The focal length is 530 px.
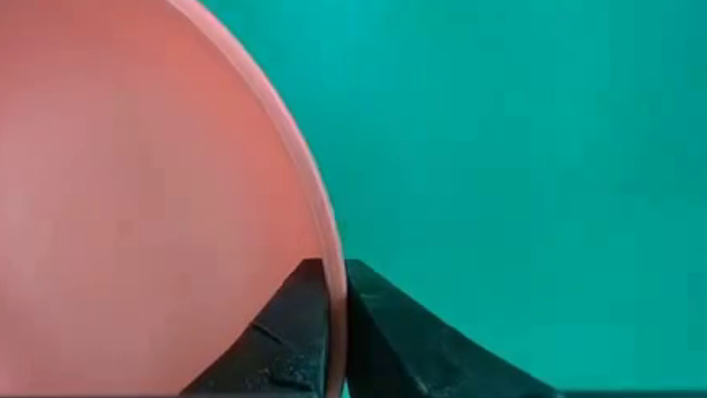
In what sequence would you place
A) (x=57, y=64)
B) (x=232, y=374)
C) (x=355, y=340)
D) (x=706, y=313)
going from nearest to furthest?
(x=232, y=374), (x=355, y=340), (x=57, y=64), (x=706, y=313)

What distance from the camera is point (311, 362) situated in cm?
6.6

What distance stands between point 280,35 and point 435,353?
0.763 feet

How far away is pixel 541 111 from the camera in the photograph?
0.840 ft

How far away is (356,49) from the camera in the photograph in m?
0.267

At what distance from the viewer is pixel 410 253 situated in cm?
25.6

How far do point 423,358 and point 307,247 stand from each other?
5.6 cm

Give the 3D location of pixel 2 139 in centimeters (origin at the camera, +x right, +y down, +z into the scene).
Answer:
(-8.6, -1.5, 12.2)

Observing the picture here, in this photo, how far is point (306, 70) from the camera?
0.269 metres

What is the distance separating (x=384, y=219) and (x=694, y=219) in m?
0.134

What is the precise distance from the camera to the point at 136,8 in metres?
0.107

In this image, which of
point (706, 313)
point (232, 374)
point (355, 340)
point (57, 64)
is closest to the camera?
point (232, 374)

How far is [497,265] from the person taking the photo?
0.252 m

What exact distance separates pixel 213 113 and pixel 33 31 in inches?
1.71

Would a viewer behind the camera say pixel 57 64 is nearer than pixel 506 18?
Yes

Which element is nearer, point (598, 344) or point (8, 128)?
point (8, 128)

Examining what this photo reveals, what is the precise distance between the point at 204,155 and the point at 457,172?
158 mm

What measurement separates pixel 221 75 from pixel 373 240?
0.514 feet

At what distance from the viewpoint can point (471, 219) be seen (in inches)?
10.04

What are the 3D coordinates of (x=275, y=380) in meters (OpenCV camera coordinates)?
(-0.009, 0.021, 0.060)

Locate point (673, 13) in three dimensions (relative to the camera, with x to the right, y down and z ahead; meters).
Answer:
(0.142, -0.083, 0.255)

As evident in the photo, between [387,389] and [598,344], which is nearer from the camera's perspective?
[387,389]

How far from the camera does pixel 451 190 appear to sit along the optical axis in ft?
0.843
